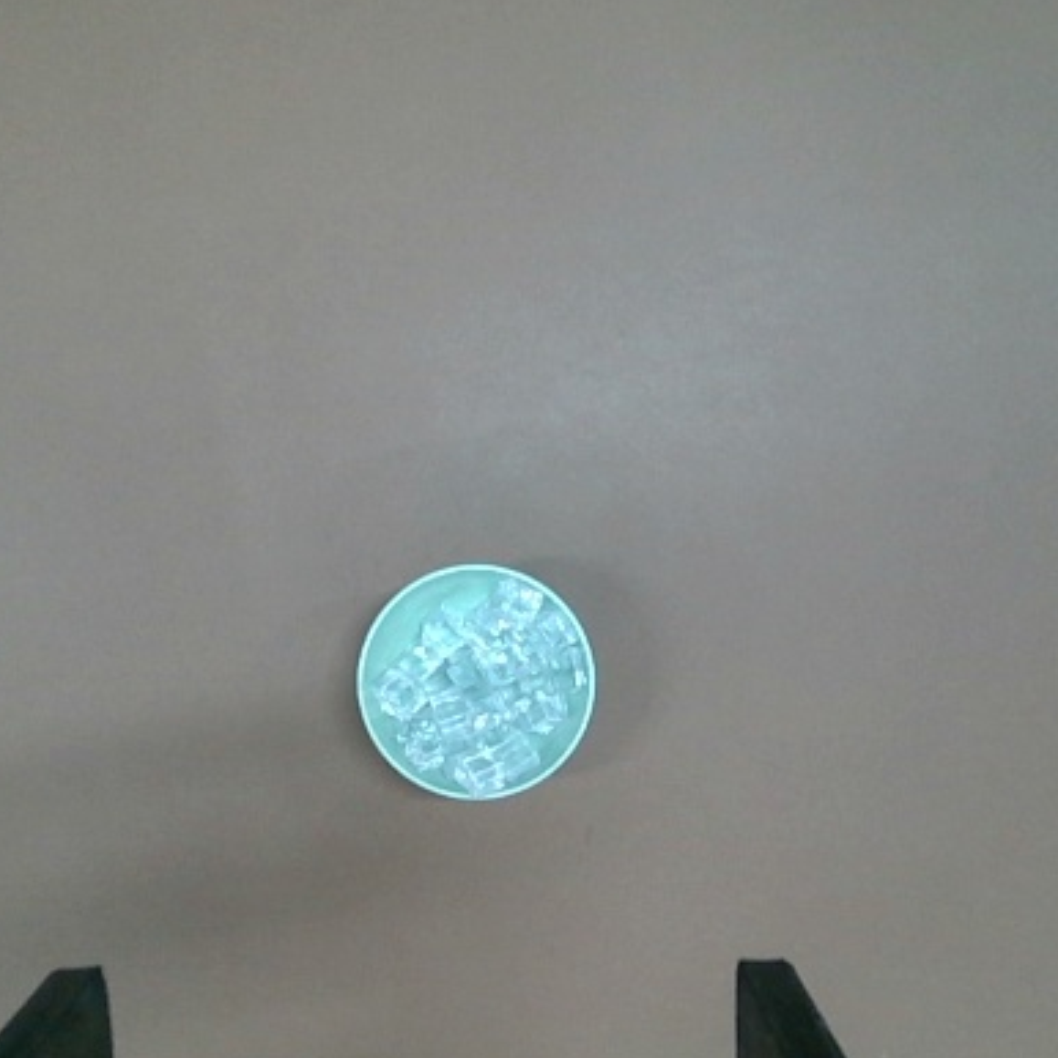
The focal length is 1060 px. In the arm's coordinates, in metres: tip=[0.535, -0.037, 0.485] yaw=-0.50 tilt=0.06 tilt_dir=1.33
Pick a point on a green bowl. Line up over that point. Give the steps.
Green bowl: pixel (412, 607)
Going straight down, the gripper lands at: (479, 653)
Gap right in the picture ≈ -0.039 m
Gap up in the picture ≈ 0.027 m
Picture right, in the arm's axes = (cos(yaw), sin(yaw)) = (cos(-0.50), sin(-0.50)) = (0.878, -0.479)
Picture up, in the arm's axes = (-sin(yaw), cos(yaw)) = (0.479, 0.878)
Move = gap right * picture right + gap up * picture up = -0.039 * (0.878, -0.479) + 0.027 * (0.479, 0.878) = (-0.021, 0.042) m
Goal = tip + move = (0.535, -0.037) + (-0.021, 0.042) = (0.514, 0.005) m
Length of the move = sqrt((-0.021)^2 + 0.042^2) = 0.047 m
Lined up to begin with (within 0.02 m)? 0.047 >= 0.02, so no
